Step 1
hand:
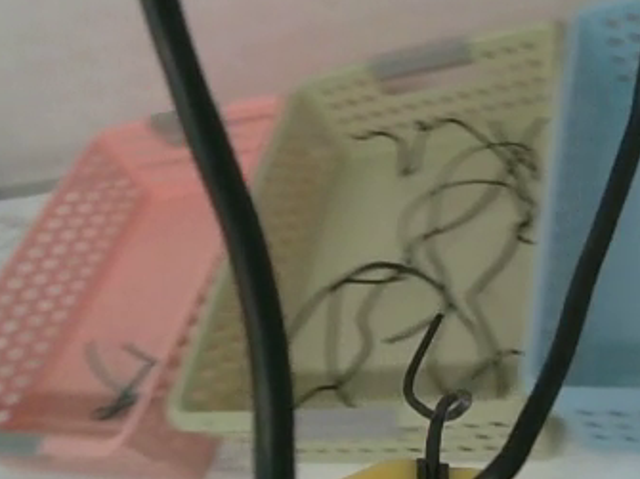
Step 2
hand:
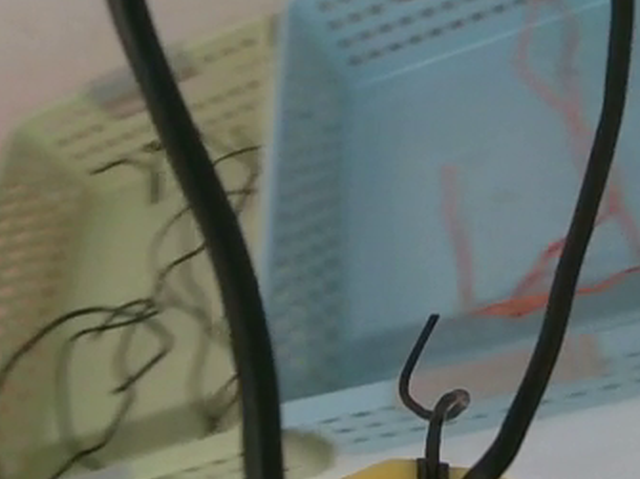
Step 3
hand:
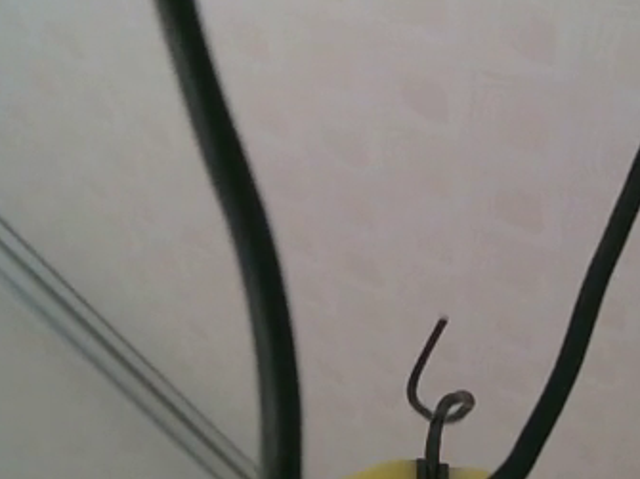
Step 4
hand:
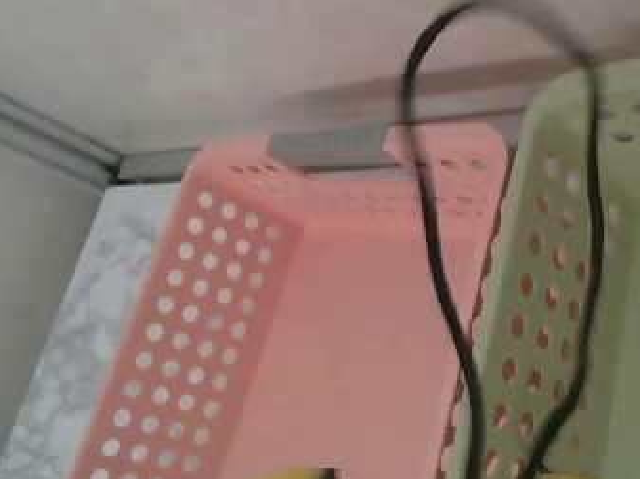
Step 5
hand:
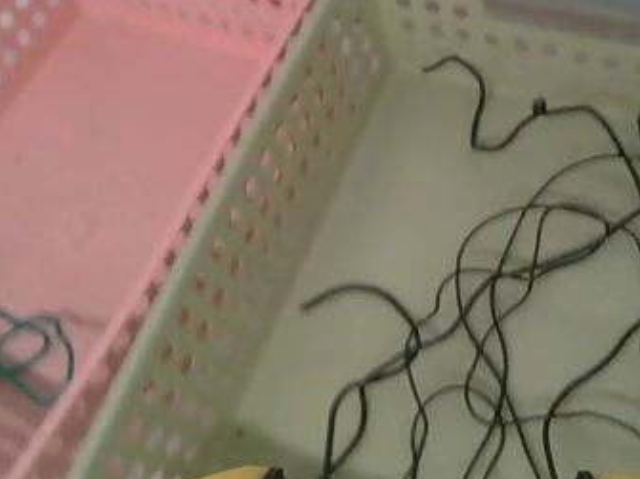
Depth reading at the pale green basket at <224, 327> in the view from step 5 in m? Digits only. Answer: 0.330
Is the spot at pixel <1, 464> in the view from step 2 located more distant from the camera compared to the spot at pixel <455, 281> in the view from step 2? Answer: yes
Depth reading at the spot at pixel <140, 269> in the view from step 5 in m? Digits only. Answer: 0.397
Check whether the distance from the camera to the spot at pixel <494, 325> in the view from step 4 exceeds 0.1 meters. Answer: yes
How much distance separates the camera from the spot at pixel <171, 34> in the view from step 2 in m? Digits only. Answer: 0.558
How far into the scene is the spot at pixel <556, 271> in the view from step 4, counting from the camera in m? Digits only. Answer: 0.265
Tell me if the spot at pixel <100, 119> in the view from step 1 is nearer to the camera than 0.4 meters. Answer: no
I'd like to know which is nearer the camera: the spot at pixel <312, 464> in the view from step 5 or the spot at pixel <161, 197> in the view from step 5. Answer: spot at pixel <312, 464> in the view from step 5
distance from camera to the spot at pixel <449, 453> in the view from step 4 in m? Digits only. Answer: 0.237
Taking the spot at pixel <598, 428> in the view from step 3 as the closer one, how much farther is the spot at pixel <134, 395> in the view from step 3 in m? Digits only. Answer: 0.369
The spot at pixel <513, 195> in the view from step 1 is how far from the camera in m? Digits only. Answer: 0.514
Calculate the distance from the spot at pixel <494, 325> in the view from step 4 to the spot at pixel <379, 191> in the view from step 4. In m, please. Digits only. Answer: 0.131
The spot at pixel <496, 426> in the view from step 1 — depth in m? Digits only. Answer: 0.352
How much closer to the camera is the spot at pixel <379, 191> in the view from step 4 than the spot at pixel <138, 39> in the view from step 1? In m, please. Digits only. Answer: 0.317
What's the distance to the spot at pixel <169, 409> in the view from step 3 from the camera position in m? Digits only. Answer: 0.818
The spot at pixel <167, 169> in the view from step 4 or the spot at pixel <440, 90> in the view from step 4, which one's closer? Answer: spot at pixel <440, 90> in the view from step 4
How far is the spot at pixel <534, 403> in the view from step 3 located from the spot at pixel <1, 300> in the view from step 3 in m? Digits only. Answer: 0.543
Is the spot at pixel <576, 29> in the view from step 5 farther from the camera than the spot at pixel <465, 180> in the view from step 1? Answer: no
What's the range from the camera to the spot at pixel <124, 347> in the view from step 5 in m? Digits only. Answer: 0.296
